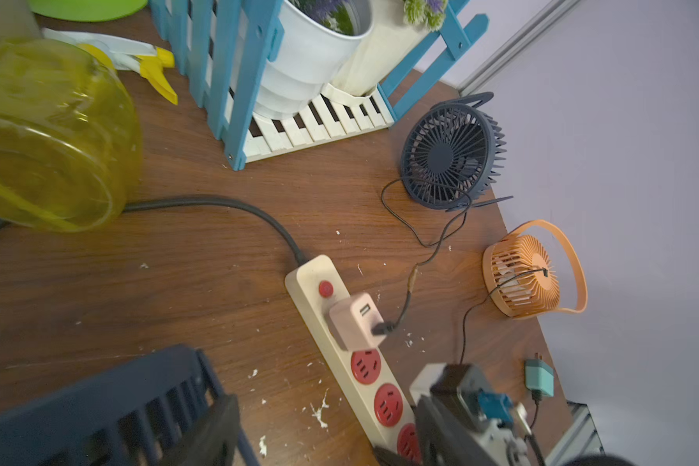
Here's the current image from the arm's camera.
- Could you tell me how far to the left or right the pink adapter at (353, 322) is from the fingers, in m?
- Right: 0.024 meters
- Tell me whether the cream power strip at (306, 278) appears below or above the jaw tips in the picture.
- Above
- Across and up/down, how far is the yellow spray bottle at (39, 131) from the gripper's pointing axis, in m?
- Left: 0.152 meters and up: 0.078 meters
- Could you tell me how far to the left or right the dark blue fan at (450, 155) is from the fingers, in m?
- Right: 0.172 meters
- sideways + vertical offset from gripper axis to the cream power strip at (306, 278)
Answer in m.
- Left: 0.018 meters and down: 0.049 meters
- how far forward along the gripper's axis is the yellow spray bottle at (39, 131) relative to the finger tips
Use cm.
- 8.9 centimeters
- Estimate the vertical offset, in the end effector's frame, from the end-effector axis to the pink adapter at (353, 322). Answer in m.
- Down: 0.067 meters
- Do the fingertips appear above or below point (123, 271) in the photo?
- Below
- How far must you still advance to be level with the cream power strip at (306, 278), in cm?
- 15.3 centimeters
